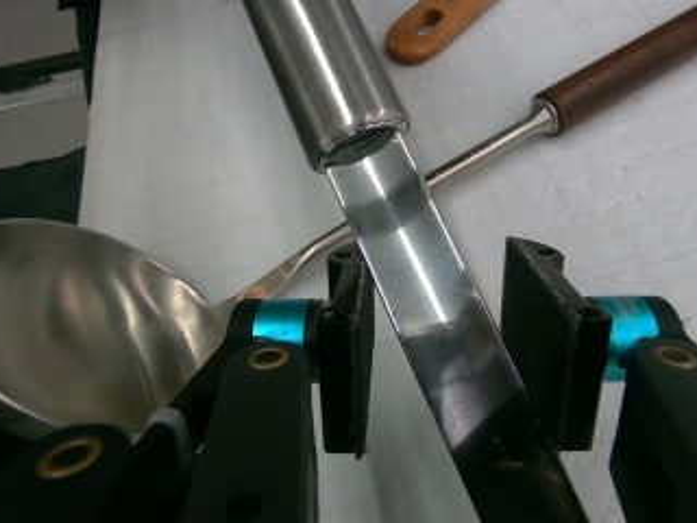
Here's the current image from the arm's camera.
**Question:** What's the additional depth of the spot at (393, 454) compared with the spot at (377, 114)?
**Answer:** 4.7cm

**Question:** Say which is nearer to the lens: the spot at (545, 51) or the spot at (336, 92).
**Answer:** the spot at (336, 92)

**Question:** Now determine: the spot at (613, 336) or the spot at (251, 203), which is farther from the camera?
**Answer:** the spot at (251, 203)

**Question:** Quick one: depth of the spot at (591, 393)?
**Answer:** 7.1cm

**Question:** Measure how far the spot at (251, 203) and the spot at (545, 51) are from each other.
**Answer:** 13.9cm

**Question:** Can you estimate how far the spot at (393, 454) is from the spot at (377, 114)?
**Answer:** 8.9cm

